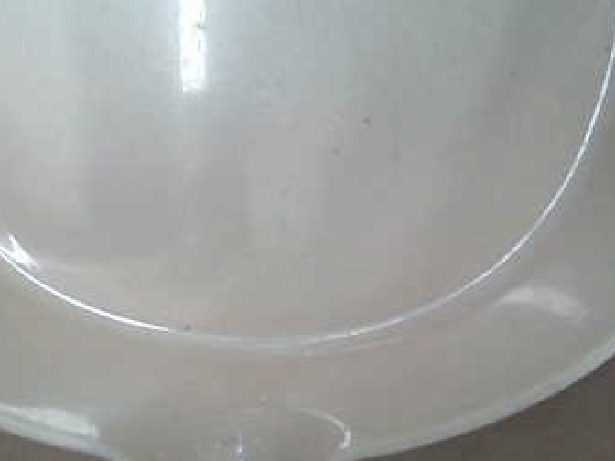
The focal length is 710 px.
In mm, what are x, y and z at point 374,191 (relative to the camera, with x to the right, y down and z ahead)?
(19, -11, 201)

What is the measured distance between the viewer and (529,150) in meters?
0.199

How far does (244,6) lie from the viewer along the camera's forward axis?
0.199 meters

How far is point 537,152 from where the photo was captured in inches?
7.83

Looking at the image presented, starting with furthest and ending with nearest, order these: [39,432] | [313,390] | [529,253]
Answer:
[529,253] > [313,390] > [39,432]

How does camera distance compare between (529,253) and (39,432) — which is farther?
(529,253)

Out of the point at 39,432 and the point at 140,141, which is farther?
the point at 140,141

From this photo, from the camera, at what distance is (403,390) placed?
16.5cm

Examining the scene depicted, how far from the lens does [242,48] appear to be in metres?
0.200

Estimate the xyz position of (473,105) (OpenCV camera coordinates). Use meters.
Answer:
(0.045, -0.034, 0.200)

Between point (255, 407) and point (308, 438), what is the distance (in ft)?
0.063

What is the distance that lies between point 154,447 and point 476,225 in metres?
0.107

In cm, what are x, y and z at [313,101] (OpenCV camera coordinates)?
(0.2, -3.6, 20.0)

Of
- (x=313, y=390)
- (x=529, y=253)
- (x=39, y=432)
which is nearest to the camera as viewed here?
(x=39, y=432)

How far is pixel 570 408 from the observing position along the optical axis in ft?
0.690

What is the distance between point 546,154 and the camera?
0.199m

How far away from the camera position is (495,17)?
19.8cm

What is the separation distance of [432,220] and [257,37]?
70 mm

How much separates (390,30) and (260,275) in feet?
0.251

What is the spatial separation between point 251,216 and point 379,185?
37 mm

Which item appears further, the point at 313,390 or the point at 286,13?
the point at 286,13

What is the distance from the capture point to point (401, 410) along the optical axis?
0.508ft

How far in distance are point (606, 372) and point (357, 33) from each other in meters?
0.121
